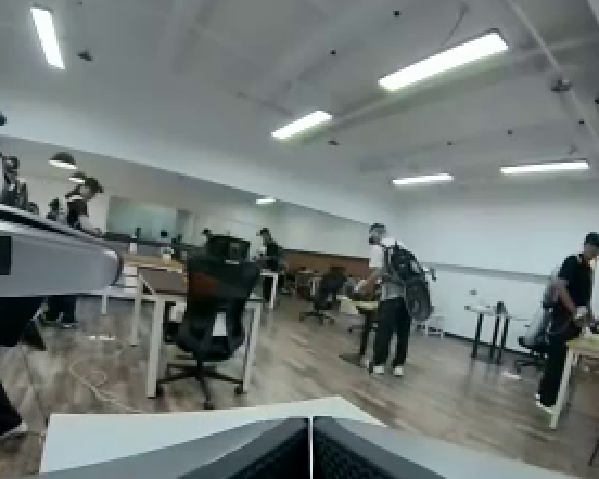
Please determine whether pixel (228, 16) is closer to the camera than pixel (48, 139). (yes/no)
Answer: yes
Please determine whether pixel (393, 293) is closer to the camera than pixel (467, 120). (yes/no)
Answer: yes
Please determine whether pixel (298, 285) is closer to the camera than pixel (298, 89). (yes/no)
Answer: no
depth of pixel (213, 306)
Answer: 2.22m
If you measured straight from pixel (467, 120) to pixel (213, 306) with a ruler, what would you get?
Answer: 4.23m
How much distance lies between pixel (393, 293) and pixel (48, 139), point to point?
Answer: 5.10m
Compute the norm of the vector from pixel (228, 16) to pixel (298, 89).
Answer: 1.55m
